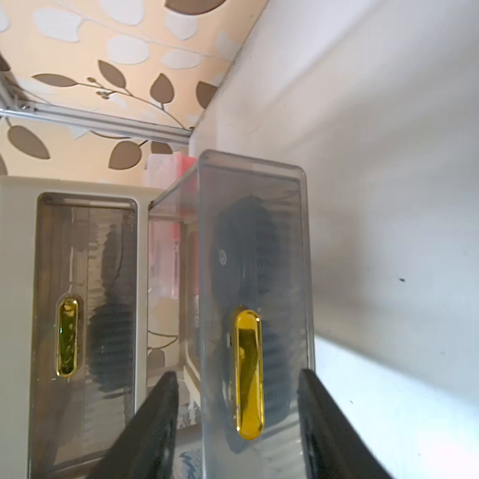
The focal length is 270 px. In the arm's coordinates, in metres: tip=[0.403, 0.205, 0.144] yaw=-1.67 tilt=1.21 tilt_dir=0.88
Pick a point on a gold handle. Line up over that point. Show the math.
Gold handle: at (248, 373)
Where the gripper would land: (453, 343)
Offset right in the image ~ -0.020 m
Offset up in the image ~ -0.004 m
Image right, in the arm's axes = (cos(yaw), sin(yaw)) = (cos(-1.67), sin(-1.67)) = (-0.099, -0.995)
Image up, in the arm's axes = (-sin(yaw), cos(yaw)) = (0.995, -0.099)
Move = offset right * image right + offset up * image up = -0.020 * (-0.099, -0.995) + (-0.004) * (0.995, -0.099) = (-0.002, 0.020) m
Target = tip + move = (0.403, 0.205) + (-0.002, 0.020) = (0.401, 0.225) m
Length of the move = sqrt((-0.002)**2 + 0.020**2) = 0.02010 m
Lined up already (within 0.02 m)? 0.02010 >= 0.02, so no
